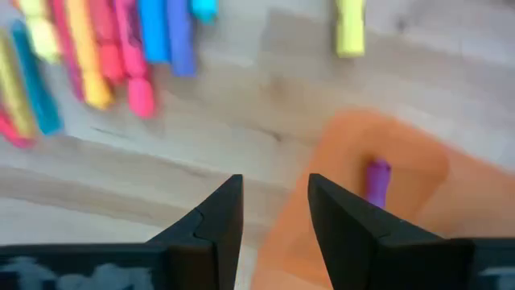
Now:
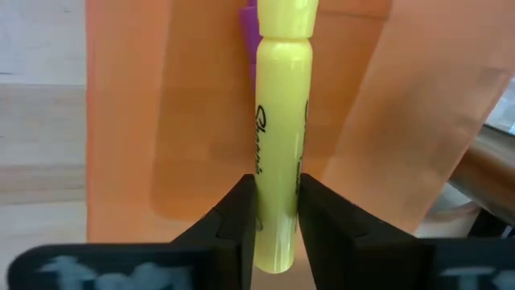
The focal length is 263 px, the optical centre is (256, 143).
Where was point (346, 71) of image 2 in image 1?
[410, 205]
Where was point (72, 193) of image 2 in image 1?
hidden
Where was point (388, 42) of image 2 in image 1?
[441, 194]
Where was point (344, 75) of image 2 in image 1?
[407, 207]
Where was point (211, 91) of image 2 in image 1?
hidden
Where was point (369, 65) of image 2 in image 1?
[426, 205]
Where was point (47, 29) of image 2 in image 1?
[250, 153]
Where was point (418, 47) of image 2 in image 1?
[461, 202]
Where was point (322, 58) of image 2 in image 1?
[395, 195]
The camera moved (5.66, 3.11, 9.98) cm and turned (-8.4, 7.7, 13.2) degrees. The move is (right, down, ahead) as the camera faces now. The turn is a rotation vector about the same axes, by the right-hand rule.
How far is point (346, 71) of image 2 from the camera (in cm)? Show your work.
Match in image 1: (410, 205)
Lens distortion: small
Without the rotation = (410, 205) rotated by (8.4, -7.7, -13.2) degrees = (369, 133)
Disparity in y = 133 - 71 = 62 px
Pixels from centre = 133 - 143 = -10 px
Depth = (focal length * move down - pixels from centre * move ahead) / disparity = (263 * 3.11 - (-10) * 9.98) / 62 = (817.93 - (-99.8)) / 62 = 917.73 / 62 = 14.8 cm
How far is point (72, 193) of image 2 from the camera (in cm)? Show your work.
Match in image 1: hidden, so can't triangulate
Depth by eye: about 15.1 cm
